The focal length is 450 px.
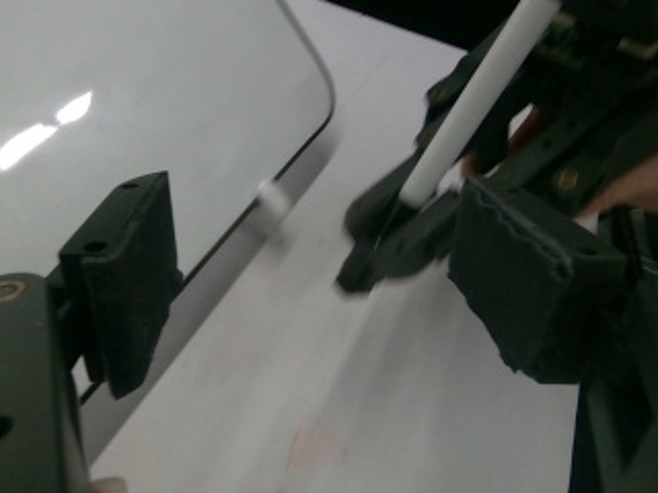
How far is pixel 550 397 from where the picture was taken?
235 millimetres

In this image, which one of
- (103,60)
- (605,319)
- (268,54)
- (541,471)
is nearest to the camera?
(605,319)

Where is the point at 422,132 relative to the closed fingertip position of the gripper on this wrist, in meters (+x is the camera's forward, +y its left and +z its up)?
(0.086, -0.045, 0.044)

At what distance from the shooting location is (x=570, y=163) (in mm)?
160

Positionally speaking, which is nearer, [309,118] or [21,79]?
[21,79]

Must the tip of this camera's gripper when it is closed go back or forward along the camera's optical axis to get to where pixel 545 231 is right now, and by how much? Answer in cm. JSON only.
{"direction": "back", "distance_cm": 2.4}

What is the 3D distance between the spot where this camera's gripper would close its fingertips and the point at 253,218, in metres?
0.15

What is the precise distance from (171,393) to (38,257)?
8.3 cm

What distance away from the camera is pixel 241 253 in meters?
0.25

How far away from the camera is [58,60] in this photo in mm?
173

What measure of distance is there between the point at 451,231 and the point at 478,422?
10.9cm

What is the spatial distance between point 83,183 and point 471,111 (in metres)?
0.15

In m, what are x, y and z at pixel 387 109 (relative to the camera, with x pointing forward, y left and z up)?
(0.367, -0.046, 0.111)

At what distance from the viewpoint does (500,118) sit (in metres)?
0.20

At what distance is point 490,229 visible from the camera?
0.10m

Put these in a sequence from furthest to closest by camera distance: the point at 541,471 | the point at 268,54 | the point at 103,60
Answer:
the point at 268,54 → the point at 541,471 → the point at 103,60

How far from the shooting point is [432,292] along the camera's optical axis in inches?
10.32

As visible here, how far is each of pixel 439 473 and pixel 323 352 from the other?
73 millimetres

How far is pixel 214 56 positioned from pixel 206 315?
0.14 meters

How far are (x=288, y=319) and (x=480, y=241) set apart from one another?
0.481 ft

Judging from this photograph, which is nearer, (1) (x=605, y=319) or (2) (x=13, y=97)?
(1) (x=605, y=319)

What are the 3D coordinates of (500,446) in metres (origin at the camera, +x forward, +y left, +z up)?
(0.214, -0.079, -0.093)

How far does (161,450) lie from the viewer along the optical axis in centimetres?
18.0

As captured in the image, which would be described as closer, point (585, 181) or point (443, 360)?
point (585, 181)

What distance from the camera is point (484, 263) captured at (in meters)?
0.10

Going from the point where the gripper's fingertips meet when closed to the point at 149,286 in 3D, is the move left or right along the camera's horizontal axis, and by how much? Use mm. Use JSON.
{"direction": "left", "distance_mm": 31}

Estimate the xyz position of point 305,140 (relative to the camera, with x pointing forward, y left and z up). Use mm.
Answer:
(272, 15, 64)
